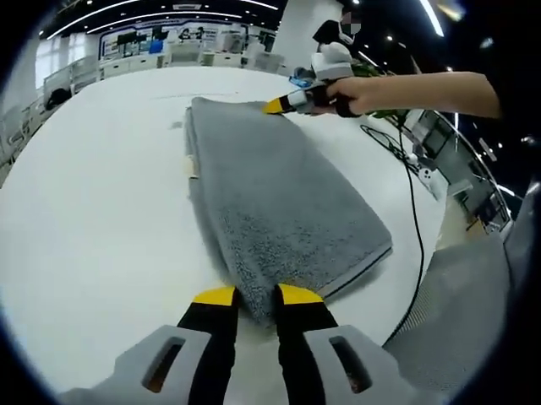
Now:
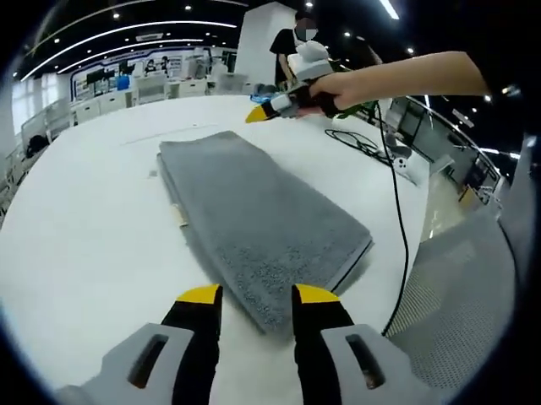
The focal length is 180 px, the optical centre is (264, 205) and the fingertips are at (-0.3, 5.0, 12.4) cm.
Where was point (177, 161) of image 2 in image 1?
[206, 118]
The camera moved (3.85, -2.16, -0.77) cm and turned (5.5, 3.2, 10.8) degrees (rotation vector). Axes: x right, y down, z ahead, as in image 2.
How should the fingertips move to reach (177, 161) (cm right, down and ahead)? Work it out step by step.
Match in image 1: (206, 118)
Lens distortion: too large to triangulate
Depth by eye ≈ 28.0 cm
Right of the camera ≈ -15.1 cm
Down from the camera ≈ -7.6 cm
Offset = (right, down, depth) - fingertips = (-15.1, -7.6, 28.0) - (-0.3, 5.0, 12.4) = (-14.8, -12.6, 15.6) cm
Would closing now pinch that exact spot? no
